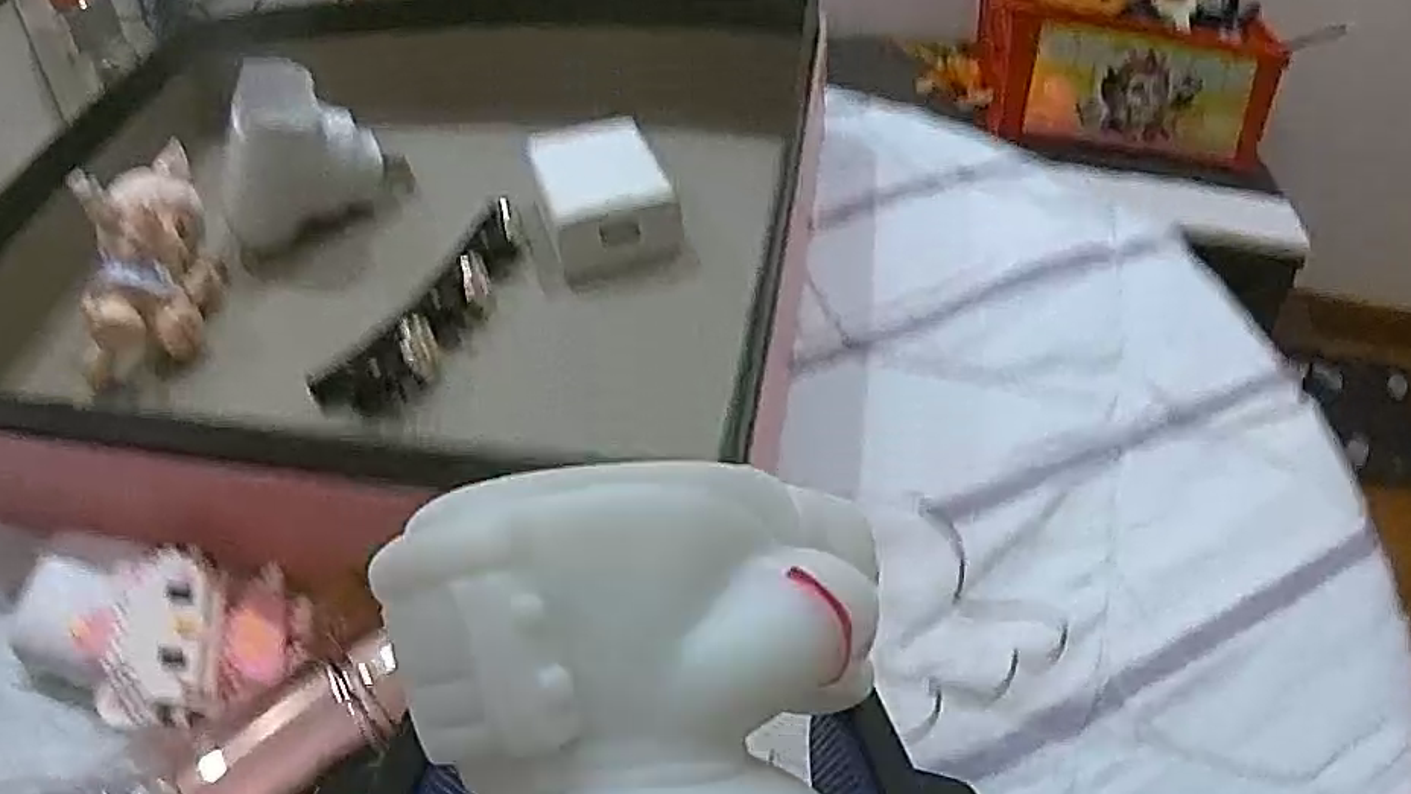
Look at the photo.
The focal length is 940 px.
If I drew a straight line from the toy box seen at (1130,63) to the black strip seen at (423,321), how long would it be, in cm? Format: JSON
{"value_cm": 87.7}
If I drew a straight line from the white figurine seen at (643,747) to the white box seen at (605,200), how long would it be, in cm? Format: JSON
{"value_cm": 22.5}
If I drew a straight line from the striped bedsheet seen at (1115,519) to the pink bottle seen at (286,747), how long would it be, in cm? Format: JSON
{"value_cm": 19.8}
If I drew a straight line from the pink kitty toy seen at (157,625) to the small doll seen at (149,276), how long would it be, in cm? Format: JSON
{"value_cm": 13.9}
